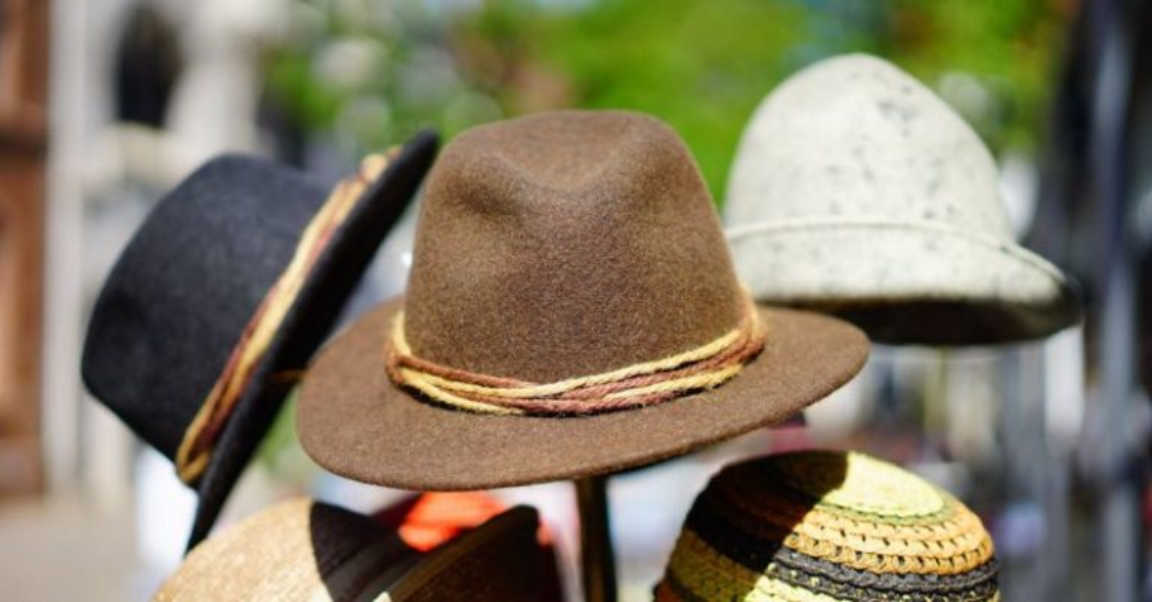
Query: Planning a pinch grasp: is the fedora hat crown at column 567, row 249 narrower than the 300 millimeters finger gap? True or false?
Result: true
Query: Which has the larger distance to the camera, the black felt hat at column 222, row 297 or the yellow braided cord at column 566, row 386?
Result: the black felt hat
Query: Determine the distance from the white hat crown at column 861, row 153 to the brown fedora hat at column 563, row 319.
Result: 243 millimeters
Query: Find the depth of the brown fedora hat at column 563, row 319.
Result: 752 millimeters
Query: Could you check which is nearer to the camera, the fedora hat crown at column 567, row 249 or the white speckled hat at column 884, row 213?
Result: the fedora hat crown
